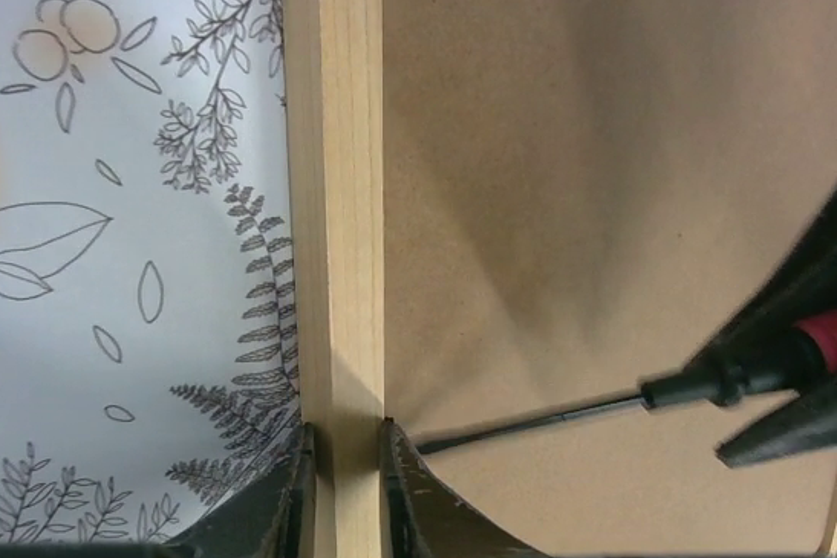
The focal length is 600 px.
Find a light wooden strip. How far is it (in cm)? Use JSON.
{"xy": [332, 28], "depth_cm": 12.0}
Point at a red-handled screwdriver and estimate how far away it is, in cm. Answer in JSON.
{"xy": [797, 356], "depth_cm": 14.6}
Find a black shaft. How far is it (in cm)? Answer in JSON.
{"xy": [528, 421], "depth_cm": 18.3}
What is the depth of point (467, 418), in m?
0.18
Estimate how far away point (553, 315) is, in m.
0.19
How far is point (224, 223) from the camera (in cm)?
12.9
